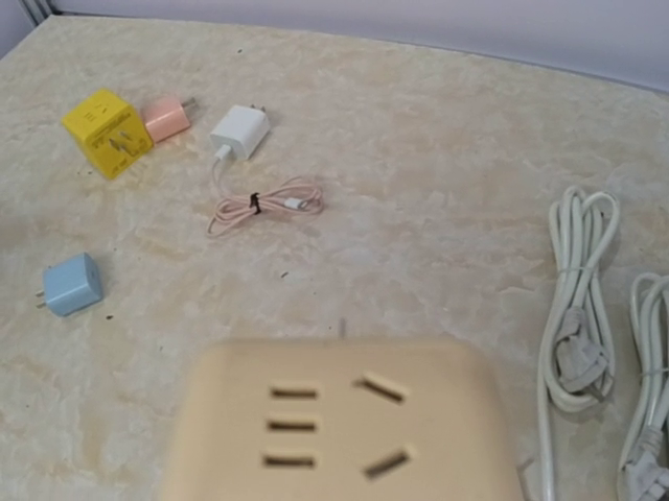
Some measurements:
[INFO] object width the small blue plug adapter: 50 mm
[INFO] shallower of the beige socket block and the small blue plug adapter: The beige socket block
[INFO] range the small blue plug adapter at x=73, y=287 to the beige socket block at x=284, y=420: 390 mm
